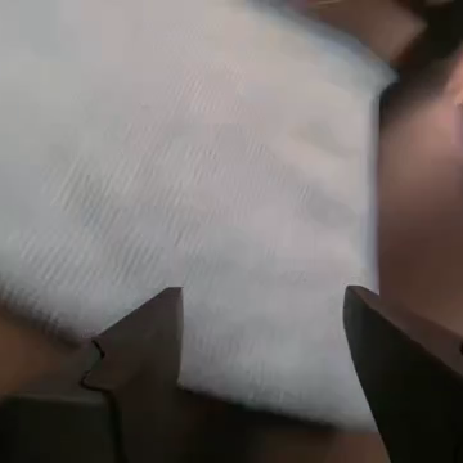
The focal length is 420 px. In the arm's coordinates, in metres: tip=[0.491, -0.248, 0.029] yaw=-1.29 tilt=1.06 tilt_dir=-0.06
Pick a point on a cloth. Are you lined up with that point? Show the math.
Cloth: at (94, 152)
Where the gripper would land if lowered vertically: (223, 336)
Error right in the picture ≈ -0.050 m
Error up in the picture ≈ 0.054 m
Picture right, in the arm's axes = (cos(yaw), sin(yaw)) = (cos(-1.29), sin(-1.29)) = (0.277, -0.961)
Picture up, in the arm's axes = (-sin(yaw), cos(yaw)) = (0.961, 0.277)
Move = error right × picture right + error up × picture up = -0.050 × (0.277, -0.961) + 0.054 × (0.961, 0.277) = (0.038, 0.063) m
New position = tip + move = (0.491, -0.248) + (0.038, 0.063) = (0.529, -0.185) m
Distance to move = √(0.038² + 0.063²) = 0.074 m
Lined up (within 0.02 m)? 0.074 ≥ 0.02, so no
